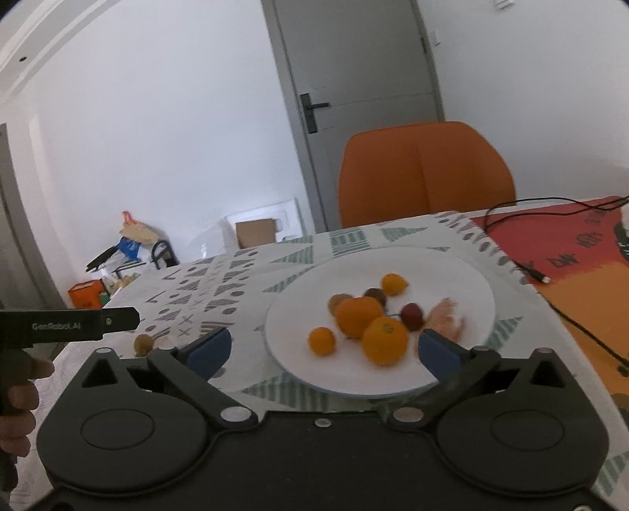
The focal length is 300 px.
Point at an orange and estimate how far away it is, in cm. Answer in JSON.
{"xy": [385, 339], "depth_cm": 21.0}
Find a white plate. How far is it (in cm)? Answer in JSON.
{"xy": [435, 275], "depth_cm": 28.6}
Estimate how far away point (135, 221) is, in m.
1.750
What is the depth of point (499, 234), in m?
0.393
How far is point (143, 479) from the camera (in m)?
0.032
